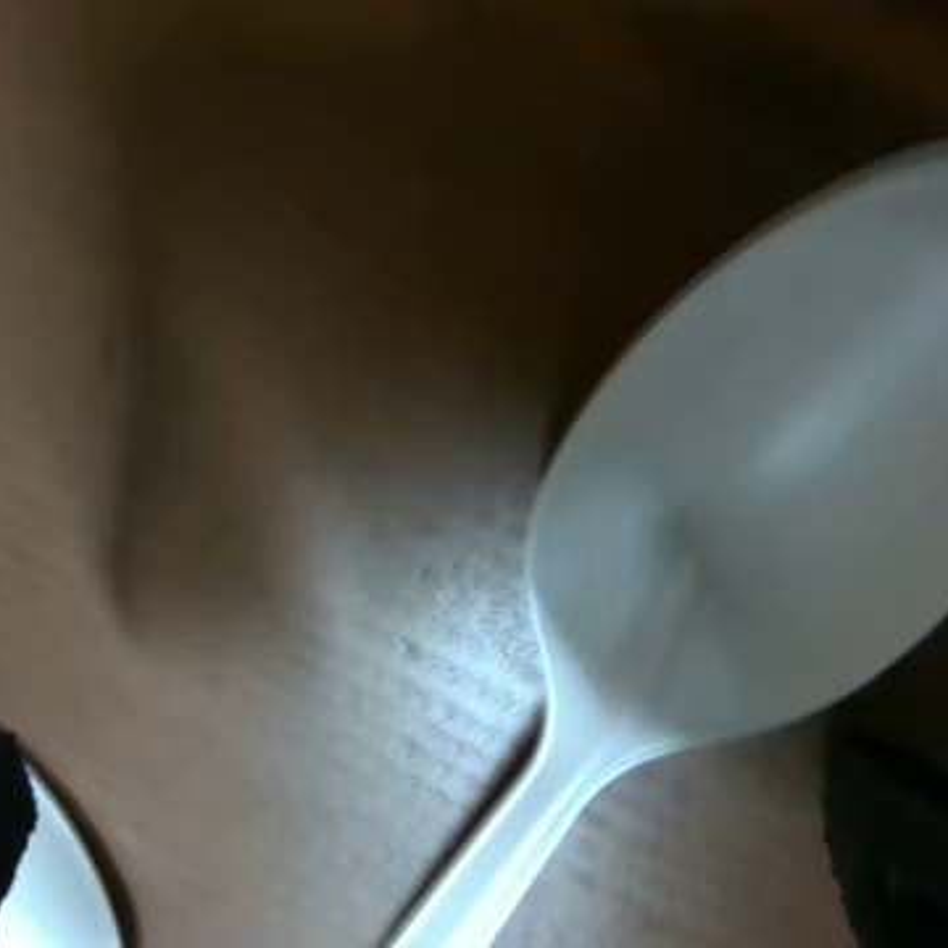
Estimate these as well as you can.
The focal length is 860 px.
The Euclidean distance from the gripper fingertips to the spoon at pixel (812, 451) is 5.5 centimeters.
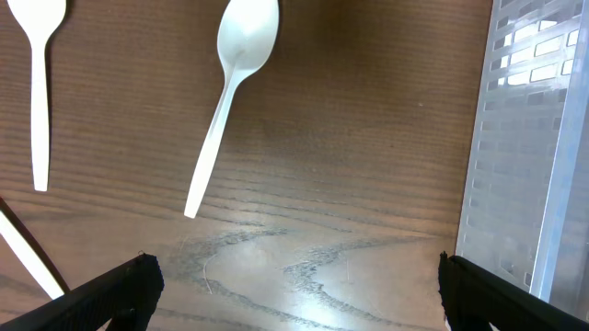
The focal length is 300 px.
The Euclidean distance from the gripper fingertips to the spoon at pixel (248, 28) is 16.6 centimeters.
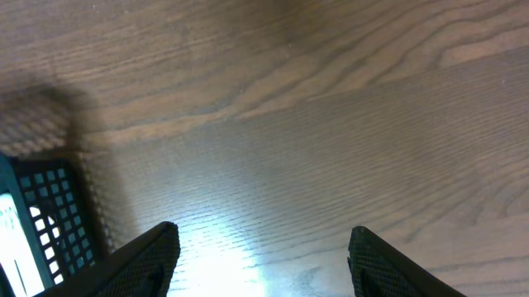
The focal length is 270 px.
The Euclidean distance from the gripper fingertips to the black basket at pixel (39, 181) is 23.0 centimeters.
